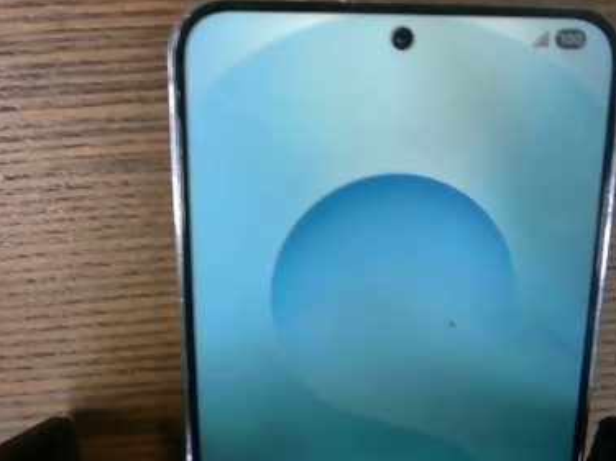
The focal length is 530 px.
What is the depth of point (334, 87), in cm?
8.4
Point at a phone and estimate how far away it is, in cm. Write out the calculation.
Location: (395, 127)
Opposite edges: (181, 276), (602, 276)
Apparent size = 602 - 181 = 421 px
Physical size ≈ 7.2 cm
Depth = focal length · physical size / apparent size = 530 · 7.2 / 421 = 9.1 cm
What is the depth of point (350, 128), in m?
0.09
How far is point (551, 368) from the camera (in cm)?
9.3
